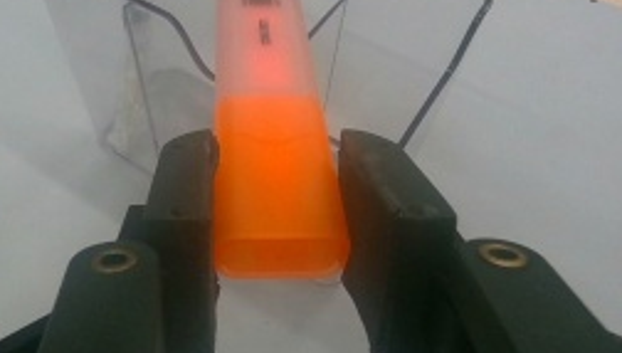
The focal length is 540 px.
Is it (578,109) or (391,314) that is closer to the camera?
(391,314)

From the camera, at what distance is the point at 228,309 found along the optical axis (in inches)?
7.90

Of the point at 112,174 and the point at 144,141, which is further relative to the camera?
the point at 112,174

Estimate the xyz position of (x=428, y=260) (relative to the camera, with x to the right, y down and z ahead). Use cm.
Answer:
(1.6, 1.2, 8.0)

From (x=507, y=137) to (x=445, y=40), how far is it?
105 mm

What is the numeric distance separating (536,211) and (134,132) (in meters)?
0.172

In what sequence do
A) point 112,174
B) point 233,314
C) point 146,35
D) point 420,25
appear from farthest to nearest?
point 112,174, point 233,314, point 420,25, point 146,35

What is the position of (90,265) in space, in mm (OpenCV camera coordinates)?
(-29, 12, 68)

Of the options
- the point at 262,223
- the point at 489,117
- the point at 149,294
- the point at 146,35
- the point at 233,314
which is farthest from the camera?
the point at 489,117

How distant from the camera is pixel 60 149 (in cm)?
23.0

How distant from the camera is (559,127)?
10.68 inches

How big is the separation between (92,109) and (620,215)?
0.746 ft

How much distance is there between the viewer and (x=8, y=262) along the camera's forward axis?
0.198 meters

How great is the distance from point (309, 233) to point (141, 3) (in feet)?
0.283

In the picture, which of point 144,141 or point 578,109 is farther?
point 578,109

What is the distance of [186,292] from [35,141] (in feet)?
0.625

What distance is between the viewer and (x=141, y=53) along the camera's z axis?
157 mm

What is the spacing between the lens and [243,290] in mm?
206

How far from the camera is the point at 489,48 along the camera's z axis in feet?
0.973

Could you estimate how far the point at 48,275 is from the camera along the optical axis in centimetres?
19.8

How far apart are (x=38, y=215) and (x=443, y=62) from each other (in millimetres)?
167

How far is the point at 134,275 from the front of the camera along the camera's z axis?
0.221 ft

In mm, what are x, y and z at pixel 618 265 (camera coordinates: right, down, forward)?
(122, 36, 234)
